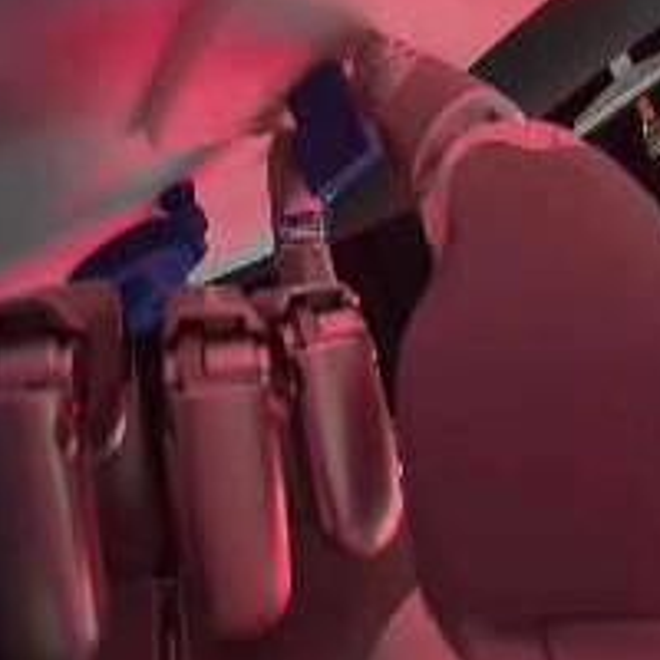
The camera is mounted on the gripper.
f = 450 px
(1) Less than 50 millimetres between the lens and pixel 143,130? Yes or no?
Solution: No
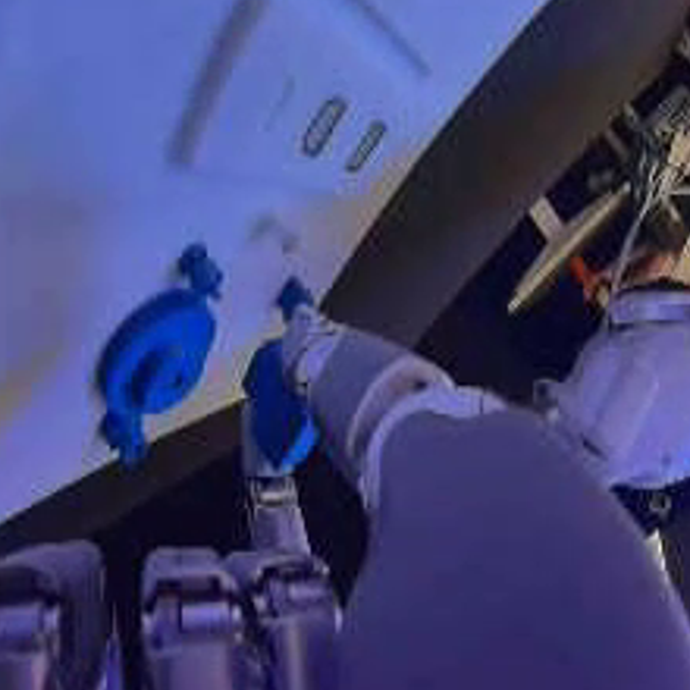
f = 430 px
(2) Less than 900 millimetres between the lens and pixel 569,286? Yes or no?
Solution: No
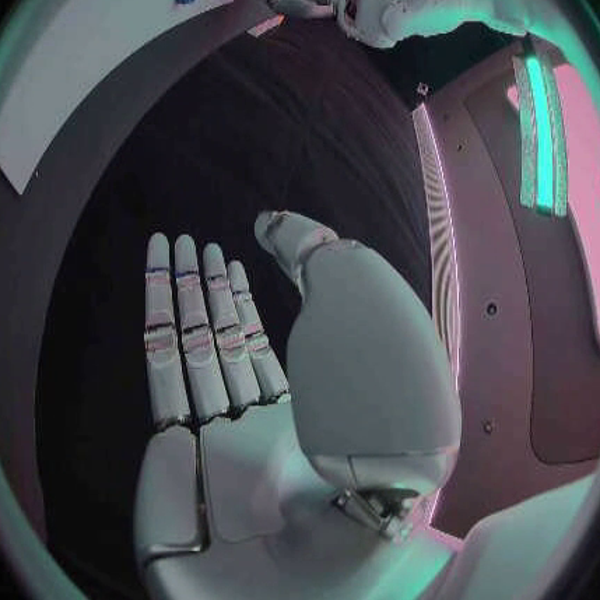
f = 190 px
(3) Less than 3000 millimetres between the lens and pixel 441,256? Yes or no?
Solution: Yes
